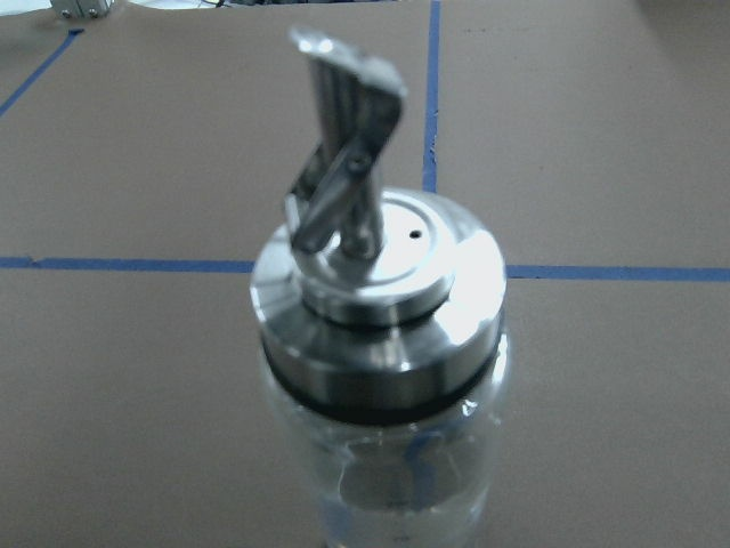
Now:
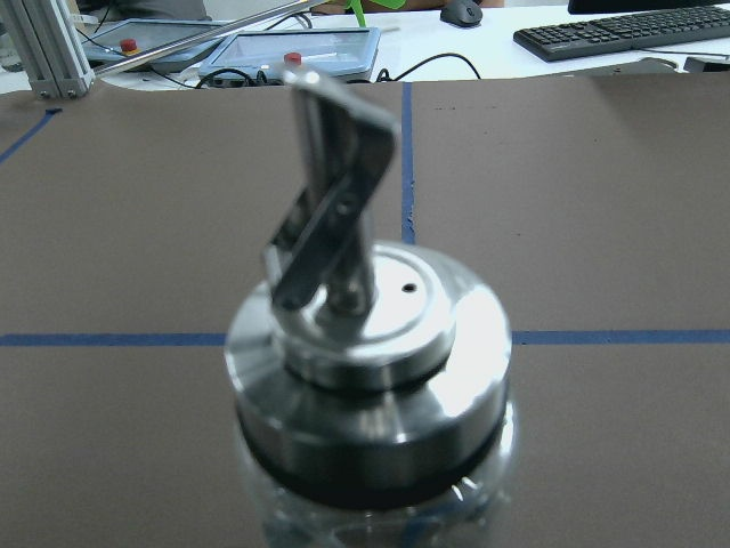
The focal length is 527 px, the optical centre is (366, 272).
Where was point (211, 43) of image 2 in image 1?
out of view
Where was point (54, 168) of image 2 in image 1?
[80, 93]
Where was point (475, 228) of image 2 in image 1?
[497, 161]
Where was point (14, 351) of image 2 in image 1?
[55, 273]
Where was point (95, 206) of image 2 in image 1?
[122, 132]
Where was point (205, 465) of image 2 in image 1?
[234, 382]
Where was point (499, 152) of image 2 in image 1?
[527, 79]
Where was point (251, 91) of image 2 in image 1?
[274, 10]
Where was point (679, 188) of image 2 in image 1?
[713, 121]
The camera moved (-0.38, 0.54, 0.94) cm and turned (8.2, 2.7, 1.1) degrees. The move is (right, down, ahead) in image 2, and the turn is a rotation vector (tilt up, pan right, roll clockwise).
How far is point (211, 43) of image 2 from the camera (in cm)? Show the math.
Match in image 1: out of view, so can't triangulate
Estimated depth: about 99.2 cm
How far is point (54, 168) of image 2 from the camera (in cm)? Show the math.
Match in image 1: (80, 93)
Lens distortion: small
Corrected for the turn = (80, 93) rotated by (-8.2, -2.7, -1.1) degrees = (56, 176)
Disparity in y = 176 - 168 = 8 px, too small to triangulate
Estimated depth: about 49.6 cm
